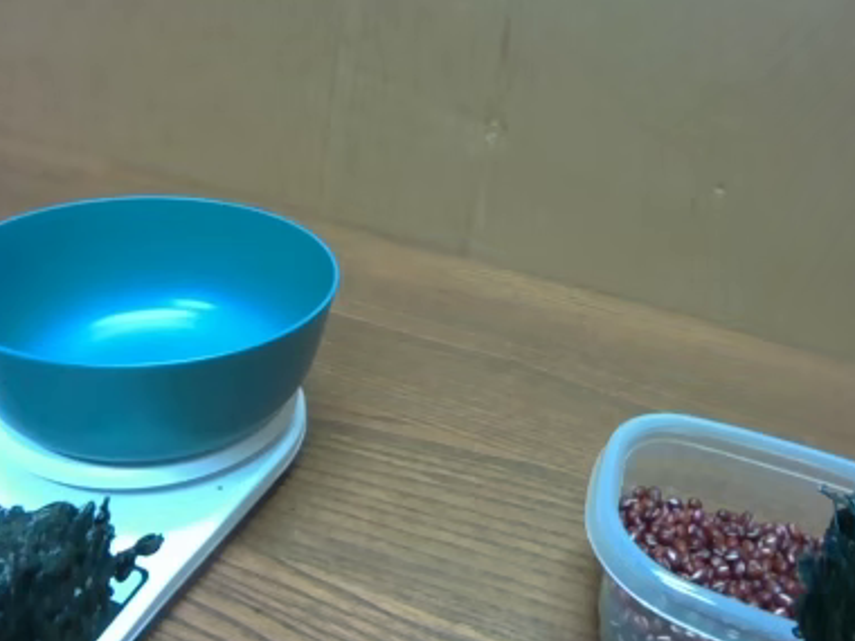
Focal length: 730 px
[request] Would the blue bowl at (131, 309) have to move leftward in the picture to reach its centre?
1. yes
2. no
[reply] 2. no
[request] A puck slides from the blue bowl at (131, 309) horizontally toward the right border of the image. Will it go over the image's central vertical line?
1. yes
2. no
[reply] 1. yes
